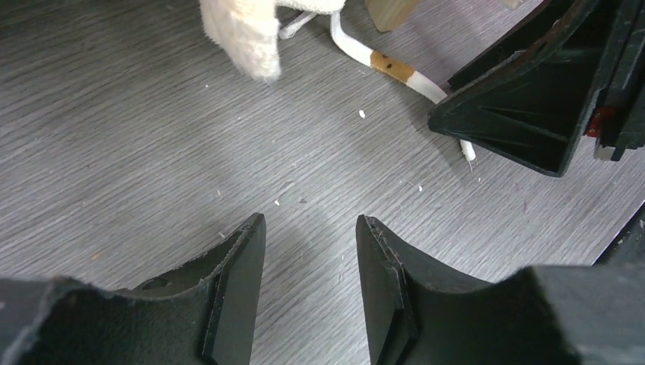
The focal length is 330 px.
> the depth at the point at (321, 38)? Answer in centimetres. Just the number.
21.5
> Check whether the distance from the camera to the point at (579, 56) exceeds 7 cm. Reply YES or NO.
YES
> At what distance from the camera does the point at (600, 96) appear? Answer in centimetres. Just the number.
15.6
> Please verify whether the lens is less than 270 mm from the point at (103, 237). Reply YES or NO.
YES
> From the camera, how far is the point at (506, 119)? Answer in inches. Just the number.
6.9
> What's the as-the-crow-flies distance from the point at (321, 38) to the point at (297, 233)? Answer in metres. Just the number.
0.127
